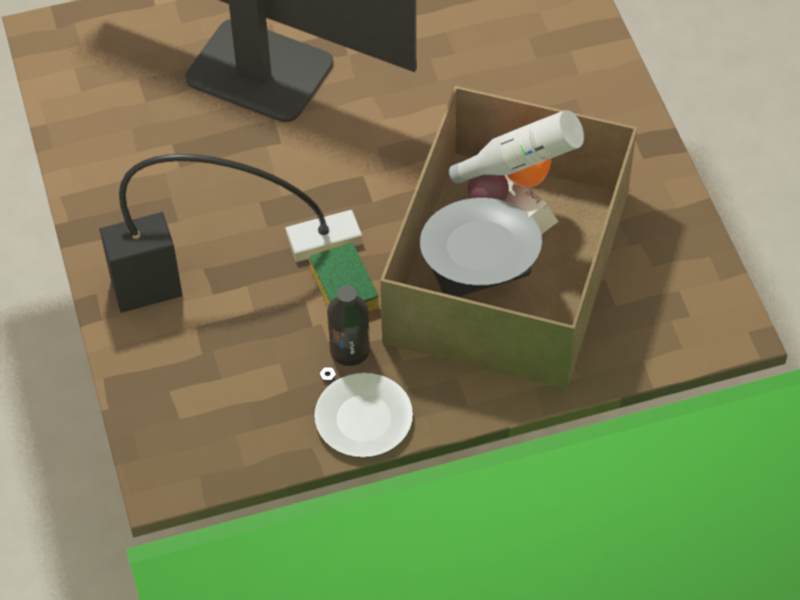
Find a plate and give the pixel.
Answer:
(363, 414)

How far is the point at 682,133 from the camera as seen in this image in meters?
4.422

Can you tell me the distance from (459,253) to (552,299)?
194 mm

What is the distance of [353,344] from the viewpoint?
305.9 cm

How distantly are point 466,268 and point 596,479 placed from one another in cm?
62.8

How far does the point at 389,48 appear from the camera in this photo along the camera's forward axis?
10.604ft

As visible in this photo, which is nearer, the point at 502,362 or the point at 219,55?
the point at 502,362

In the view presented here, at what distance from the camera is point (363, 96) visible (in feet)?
11.219

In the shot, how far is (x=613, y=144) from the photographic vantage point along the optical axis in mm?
3200

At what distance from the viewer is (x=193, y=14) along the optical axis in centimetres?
353.1

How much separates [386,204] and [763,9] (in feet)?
5.512

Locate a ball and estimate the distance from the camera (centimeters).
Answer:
(488, 187), 314.0 centimeters

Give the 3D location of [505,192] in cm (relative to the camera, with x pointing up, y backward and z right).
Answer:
(17.0, -315.4, 16.7)

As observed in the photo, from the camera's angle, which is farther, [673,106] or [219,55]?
[673,106]

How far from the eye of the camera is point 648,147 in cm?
335.0

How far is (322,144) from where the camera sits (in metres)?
3.360

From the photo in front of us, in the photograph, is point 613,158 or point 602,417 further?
point 602,417

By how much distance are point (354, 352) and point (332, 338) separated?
42mm

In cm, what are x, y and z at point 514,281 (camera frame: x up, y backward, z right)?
(3.0, -319.2, 18.3)
